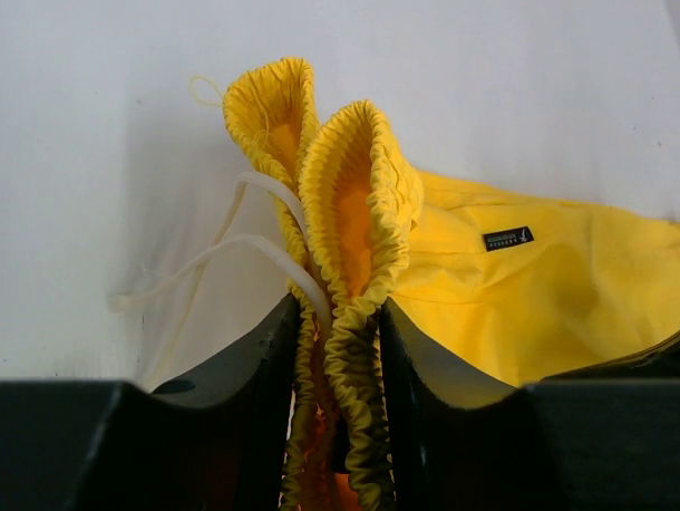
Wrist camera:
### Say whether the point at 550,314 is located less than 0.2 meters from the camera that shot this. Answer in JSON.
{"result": false}

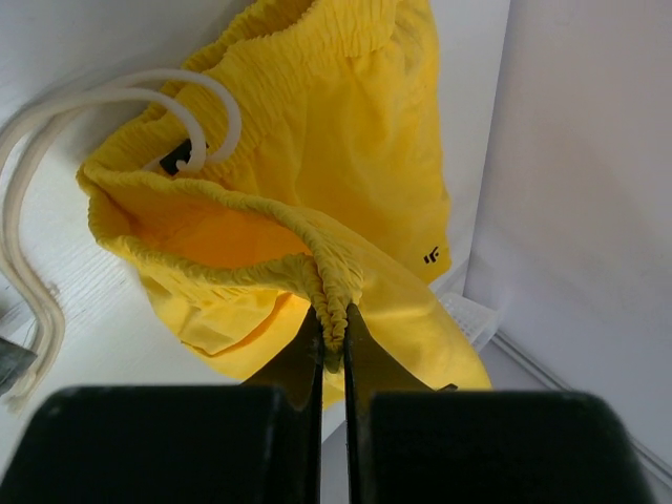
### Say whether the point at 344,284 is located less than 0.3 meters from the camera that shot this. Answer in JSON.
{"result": true}

